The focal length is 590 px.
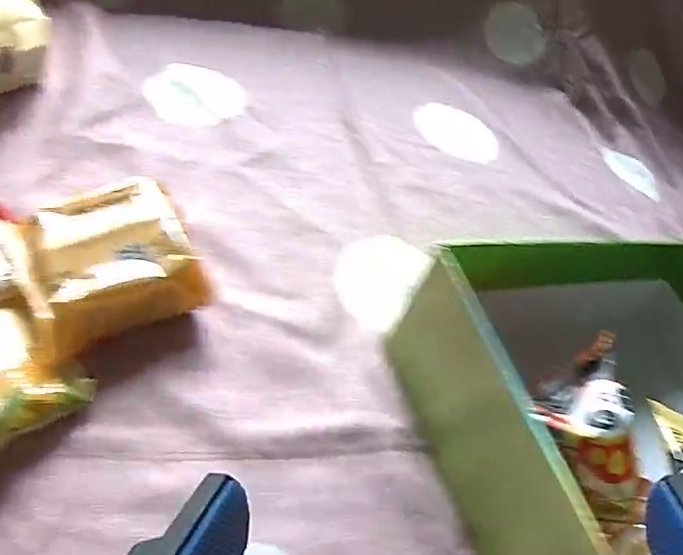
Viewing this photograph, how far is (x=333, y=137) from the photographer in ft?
1.277

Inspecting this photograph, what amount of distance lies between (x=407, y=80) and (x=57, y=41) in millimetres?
284

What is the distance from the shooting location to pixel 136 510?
0.202 meters

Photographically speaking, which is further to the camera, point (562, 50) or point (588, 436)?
point (562, 50)

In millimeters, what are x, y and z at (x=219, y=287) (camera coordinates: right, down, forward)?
(-59, 4, 282)

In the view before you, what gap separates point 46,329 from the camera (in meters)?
0.215

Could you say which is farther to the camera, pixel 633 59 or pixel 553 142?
pixel 633 59

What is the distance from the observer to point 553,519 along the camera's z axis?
180 mm

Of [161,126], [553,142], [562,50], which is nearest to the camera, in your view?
[161,126]

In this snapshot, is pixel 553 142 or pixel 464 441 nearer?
pixel 464 441

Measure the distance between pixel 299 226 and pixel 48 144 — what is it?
0.524 ft

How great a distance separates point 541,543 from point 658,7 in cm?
65.3

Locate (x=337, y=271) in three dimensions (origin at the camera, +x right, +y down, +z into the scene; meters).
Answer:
(-0.002, -0.003, 0.311)

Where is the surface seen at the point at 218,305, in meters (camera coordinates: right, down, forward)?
(-0.058, 0.012, 0.275)

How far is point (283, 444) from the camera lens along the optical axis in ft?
0.776

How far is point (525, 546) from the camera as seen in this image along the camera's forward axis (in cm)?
19.3

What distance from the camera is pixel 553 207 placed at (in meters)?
0.416

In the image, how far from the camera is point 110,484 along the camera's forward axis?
20.5 centimetres

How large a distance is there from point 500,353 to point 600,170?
351 millimetres

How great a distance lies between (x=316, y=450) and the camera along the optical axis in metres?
0.239

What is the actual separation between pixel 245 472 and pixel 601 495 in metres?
0.149

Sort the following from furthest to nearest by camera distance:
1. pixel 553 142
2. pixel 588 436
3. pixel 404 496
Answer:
1. pixel 553 142
2. pixel 404 496
3. pixel 588 436

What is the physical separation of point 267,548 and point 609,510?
14.4 cm
